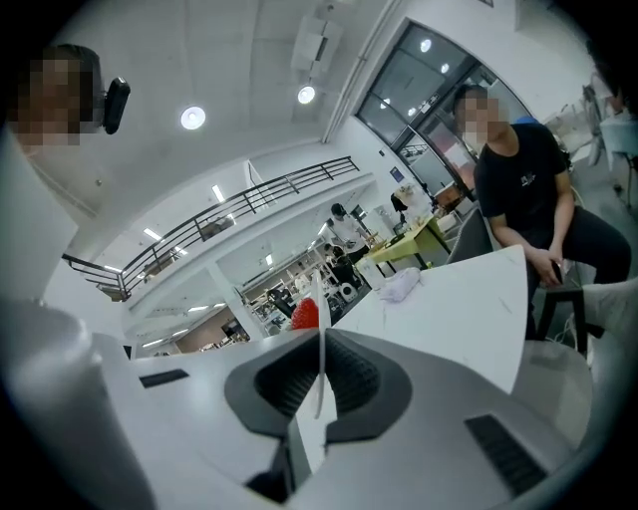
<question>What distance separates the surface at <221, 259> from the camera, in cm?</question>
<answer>309.7 centimetres</answer>
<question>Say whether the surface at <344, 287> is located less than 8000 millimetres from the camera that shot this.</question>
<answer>Yes</answer>
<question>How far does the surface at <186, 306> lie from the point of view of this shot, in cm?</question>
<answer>417.1 centimetres</answer>
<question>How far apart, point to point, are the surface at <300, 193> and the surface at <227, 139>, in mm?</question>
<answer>3040 millimetres</answer>
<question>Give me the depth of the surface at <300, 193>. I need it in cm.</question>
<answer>382.6 centimetres</answer>
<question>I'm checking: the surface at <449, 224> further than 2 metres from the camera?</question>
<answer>Yes</answer>
